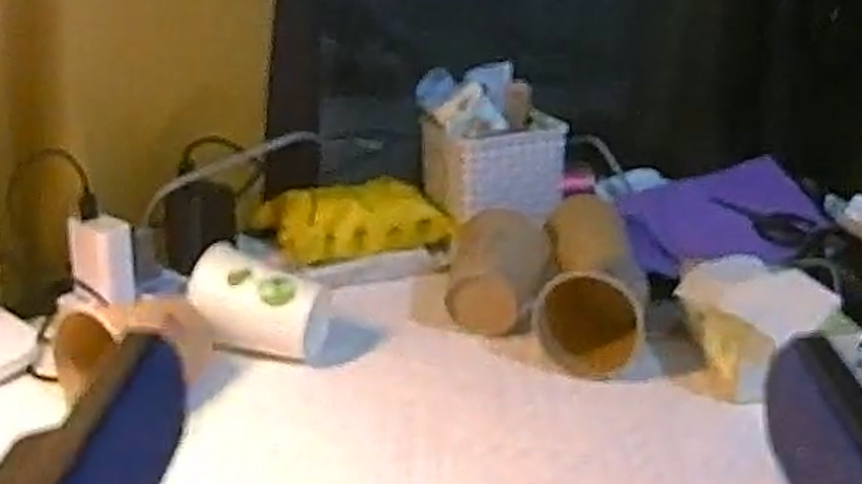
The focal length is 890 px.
Question: On a slide of this picture viewed from its reverse side, which way from the white cup seen at [261, 307] is the brown cup seen at [502, 249], left or right? Answer in JSON.
Answer: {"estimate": "left"}

Question: Trimming a strip off just one side edge, which side, left or right, would you crop to cut out the white cup seen at [261, 307] but keep the brown cup seen at [502, 249]? Answer in JSON.
Answer: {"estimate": "left"}

